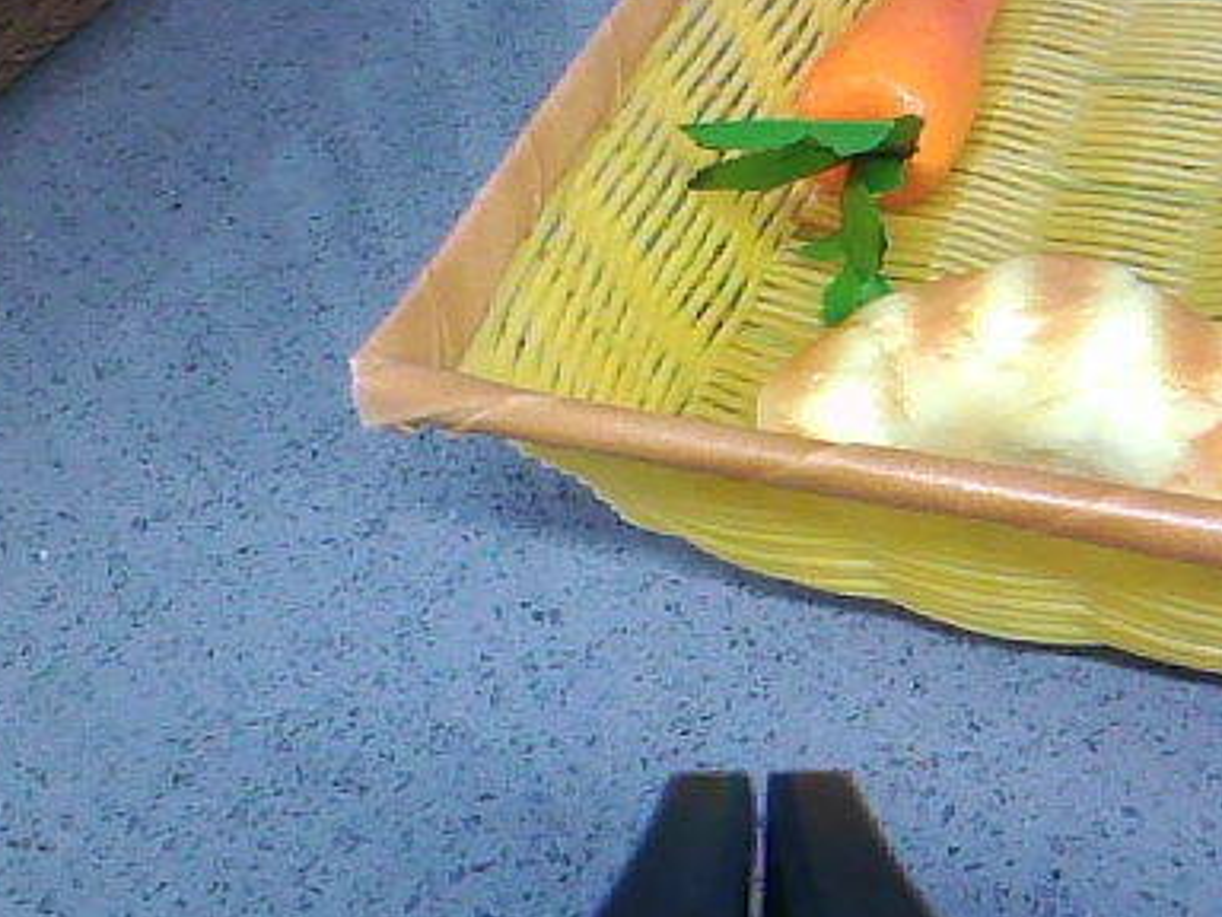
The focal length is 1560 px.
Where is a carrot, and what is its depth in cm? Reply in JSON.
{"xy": [911, 55], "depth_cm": 37.2}
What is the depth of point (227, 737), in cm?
31.1
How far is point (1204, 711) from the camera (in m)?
0.298
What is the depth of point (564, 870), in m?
0.286
